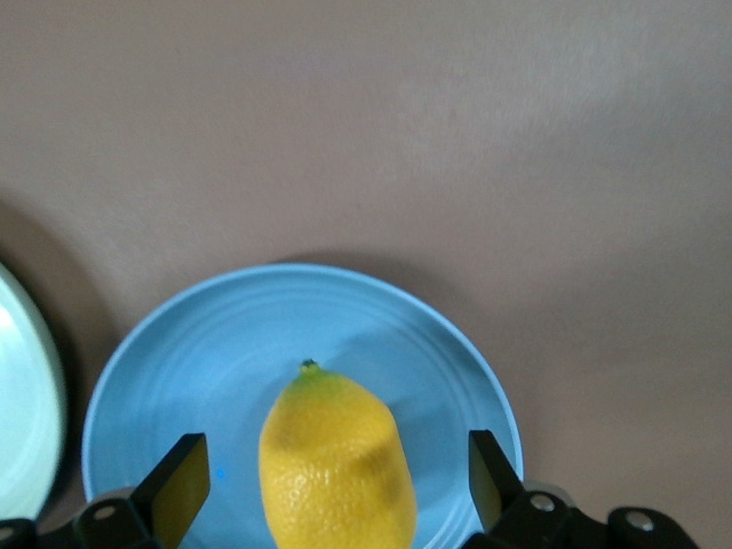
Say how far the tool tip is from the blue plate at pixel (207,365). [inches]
3 in
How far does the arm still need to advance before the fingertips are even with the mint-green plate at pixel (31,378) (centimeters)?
5 cm
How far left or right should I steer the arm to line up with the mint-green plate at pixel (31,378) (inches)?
left 6 in
